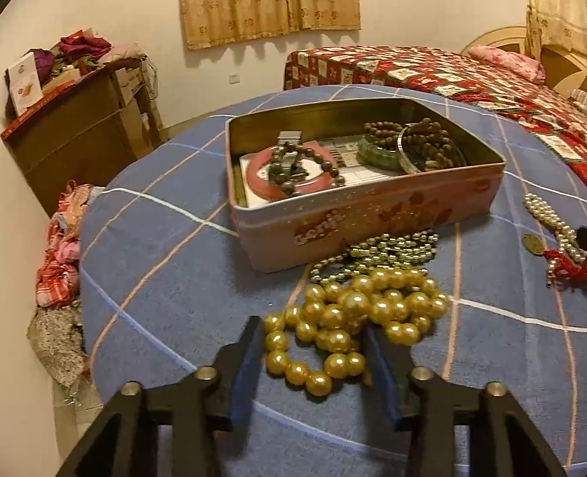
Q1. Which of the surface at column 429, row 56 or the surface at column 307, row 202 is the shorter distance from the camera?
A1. surface at column 307, row 202

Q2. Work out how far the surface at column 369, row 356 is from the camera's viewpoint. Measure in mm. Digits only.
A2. 93

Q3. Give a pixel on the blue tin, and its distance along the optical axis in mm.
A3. no blue tin in this image

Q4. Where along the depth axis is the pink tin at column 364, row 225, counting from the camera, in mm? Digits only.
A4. 146

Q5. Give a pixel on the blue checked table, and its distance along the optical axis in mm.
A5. column 179, row 268, 157 mm

